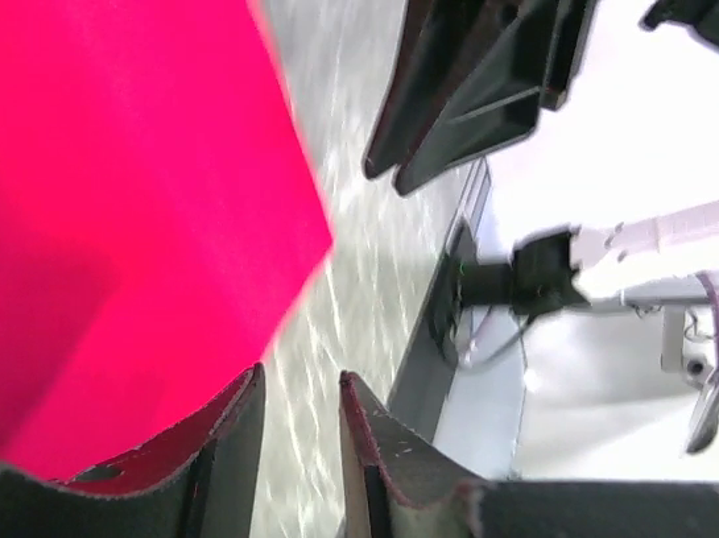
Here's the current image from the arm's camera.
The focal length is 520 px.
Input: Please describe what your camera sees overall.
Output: A bright pinkish-red, smooth-looking item, possibly cloth, lies on a pale grey patterned surface on the left. Dark gripper fingers show along the bottom edge, and another pair of black fingers reaches in from the top. On the right, blurry black and white equipment with some cables stands against a white background.
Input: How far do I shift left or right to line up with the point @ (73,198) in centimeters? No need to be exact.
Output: Measured sideways from the fingers, the position of the point @ (73,198) is 8 cm to the left.
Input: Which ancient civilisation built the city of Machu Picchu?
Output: The Inca civilisation built Machu Picchu in the 15th century.
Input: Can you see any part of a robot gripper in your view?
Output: Yes, dark gripper fingers are visible in my view.
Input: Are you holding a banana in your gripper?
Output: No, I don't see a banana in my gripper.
